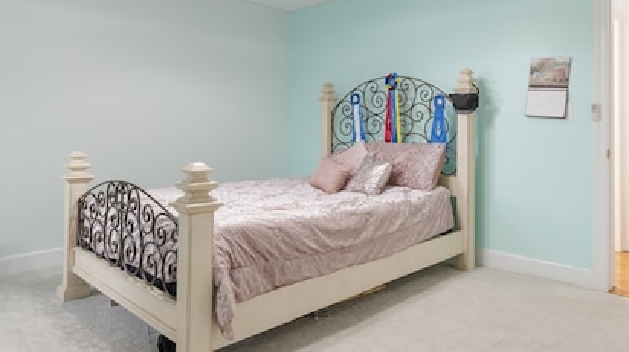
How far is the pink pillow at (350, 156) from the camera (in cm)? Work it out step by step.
Opposite edges: (364, 141), (341, 165)
Real size: about 28.0 cm
Apparent size = sqrt((364 - 341)^2 + (165 - 141)^2) = 33 px
Focal length: about 460 px
Depth = focal length * real size / apparent size = 460 * 28.0 / 33 = 390.3 cm
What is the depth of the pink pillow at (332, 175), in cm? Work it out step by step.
Opposite edges: (315, 168), (346, 185)
Real size: about 27.1 cm
Apparent size = sqrt((346 - 315)^2 + (185 - 168)^2) = 35 px
Depth = focal length * real size / apparent size = 460 * 27.1 / 35 = 356.2 cm
